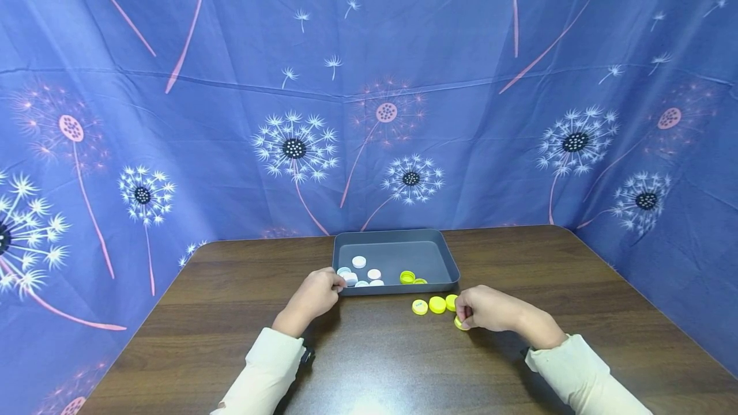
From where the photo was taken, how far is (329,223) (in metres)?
0.71

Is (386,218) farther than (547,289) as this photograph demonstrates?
Yes

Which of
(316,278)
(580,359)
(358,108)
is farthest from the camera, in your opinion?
(358,108)

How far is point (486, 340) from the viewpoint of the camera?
1.568 ft

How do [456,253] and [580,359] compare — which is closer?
[580,359]

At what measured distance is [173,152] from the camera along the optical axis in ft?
1.87

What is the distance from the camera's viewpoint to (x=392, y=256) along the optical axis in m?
0.66

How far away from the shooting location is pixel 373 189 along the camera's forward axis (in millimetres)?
655

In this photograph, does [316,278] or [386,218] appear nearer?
[316,278]

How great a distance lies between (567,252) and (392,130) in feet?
1.78

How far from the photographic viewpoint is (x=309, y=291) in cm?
45.3

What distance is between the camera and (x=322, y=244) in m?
0.72

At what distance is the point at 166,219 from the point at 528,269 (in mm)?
847

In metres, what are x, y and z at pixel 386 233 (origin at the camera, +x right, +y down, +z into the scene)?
(0.068, 0.080, 0.747)

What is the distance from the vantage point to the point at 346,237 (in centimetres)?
73.7

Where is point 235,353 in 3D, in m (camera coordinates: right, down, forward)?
(-0.225, 0.287, 0.474)

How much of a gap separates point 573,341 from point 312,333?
40.6 centimetres

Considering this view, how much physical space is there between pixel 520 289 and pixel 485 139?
0.36 metres

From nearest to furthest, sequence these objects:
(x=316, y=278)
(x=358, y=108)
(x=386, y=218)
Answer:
(x=316, y=278)
(x=358, y=108)
(x=386, y=218)

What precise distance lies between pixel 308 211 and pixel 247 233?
0.638 feet

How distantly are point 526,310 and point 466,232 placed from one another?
0.37 m

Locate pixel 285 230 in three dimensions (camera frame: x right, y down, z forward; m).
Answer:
(-0.207, 0.066, 0.725)

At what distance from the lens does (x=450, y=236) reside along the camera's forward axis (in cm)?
72.5
